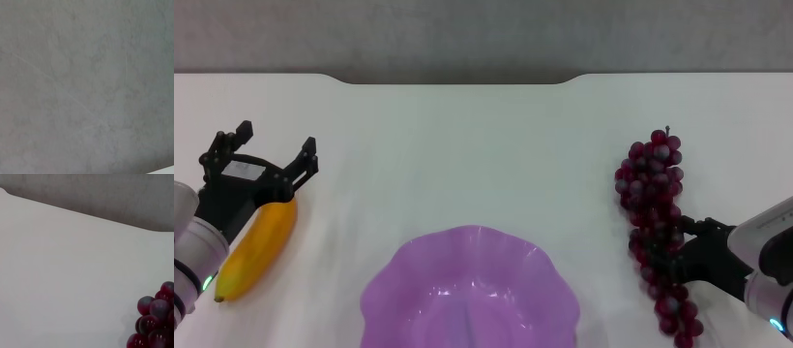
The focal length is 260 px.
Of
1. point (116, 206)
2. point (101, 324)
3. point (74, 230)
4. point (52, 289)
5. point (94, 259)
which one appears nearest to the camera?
point (101, 324)

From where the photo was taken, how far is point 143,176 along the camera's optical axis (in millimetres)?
455

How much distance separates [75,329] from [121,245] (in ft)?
0.61

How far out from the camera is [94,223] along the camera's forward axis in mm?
479

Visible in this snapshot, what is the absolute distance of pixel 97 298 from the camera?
300 millimetres

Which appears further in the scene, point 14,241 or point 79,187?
point 79,187

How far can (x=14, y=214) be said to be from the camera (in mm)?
499

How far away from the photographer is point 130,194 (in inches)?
19.10

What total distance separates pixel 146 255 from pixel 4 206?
303 mm

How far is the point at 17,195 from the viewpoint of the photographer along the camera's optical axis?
0.64 meters

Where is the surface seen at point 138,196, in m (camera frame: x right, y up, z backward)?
(0.094, 0.118, -0.480)

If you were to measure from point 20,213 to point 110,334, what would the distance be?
0.33 meters

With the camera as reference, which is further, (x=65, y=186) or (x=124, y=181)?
(x=65, y=186)

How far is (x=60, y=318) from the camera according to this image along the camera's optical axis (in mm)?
273

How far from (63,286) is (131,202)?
0.25 m

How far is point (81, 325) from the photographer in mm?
264

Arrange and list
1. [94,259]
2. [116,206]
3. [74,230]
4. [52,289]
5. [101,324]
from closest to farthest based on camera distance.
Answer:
[101,324] < [52,289] < [94,259] < [74,230] < [116,206]

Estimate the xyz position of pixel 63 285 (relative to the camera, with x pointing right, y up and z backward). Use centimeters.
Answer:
(-2.8, -2.9, -32.0)

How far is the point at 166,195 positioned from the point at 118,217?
0.11 m

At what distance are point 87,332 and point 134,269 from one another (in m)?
0.13

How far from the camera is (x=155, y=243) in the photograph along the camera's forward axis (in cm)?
42.0

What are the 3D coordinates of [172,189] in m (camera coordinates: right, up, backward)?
(0.145, 0.121, -0.442)

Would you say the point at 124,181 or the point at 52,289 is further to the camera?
the point at 124,181
